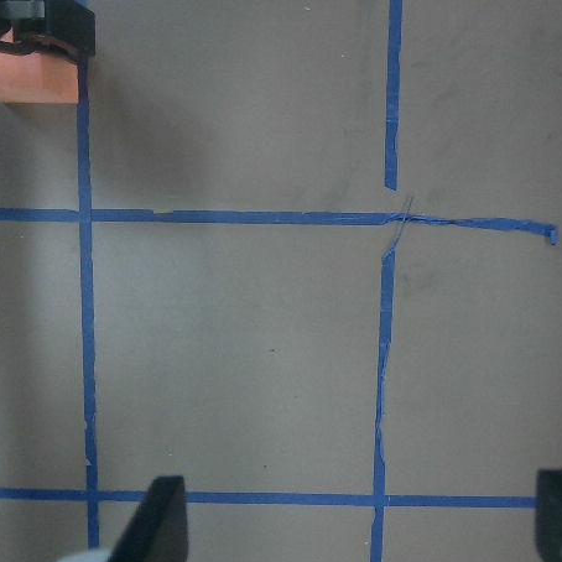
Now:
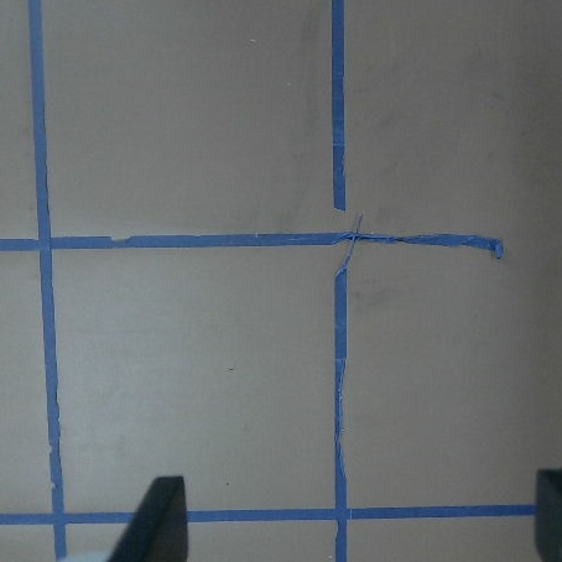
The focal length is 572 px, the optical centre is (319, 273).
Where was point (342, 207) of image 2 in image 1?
[393, 186]
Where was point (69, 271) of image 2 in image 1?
[110, 245]
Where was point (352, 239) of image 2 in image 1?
[402, 220]
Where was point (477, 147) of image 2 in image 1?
[536, 128]
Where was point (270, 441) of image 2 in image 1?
[309, 424]
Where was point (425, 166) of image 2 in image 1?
[481, 146]
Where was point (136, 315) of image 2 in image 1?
[177, 291]
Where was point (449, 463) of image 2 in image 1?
[492, 453]
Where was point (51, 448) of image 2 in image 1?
[86, 425]
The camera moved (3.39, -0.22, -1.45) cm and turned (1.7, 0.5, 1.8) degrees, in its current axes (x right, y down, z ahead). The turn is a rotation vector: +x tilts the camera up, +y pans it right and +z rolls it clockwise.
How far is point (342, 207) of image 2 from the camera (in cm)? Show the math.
Same point in image 1: (393, 186)
Lens distortion: small
With the camera's turn undone = (393, 186) rotated by (-1.7, -0.5, -1.8) degrees = (385, 201)
Disparity in x = 385 − 342 = 43 px
Pixels from centre = 385 − 319 = 66 px
Depth = (focal length × move right − pixels from centre × move ahead) / disparity = (572 × 3.39 − 66 × (-1.45)) / 43 = (1939.08 − (-95.7)) / 43 = 2034.78 / 43 = 47.3 cm
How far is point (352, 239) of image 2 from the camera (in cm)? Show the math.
Same point in image 1: (402, 220)
Lens distortion: small
With the camera's turn undone = (402, 220) rotated by (-1.7, -0.5, -1.8) degrees = (395, 235)
Disparity in x = 395 − 352 = 43 px
Pixels from centre = 395 − 319 = 76 px
Depth = (focal length × move right − pixels from centre × move ahead) / disparity = (572 × 3.39 − 76 × (-1.45)) / 43 = (1939.08 − (-110.2)) / 43 = 2049.28 / 43 = 47.7 cm
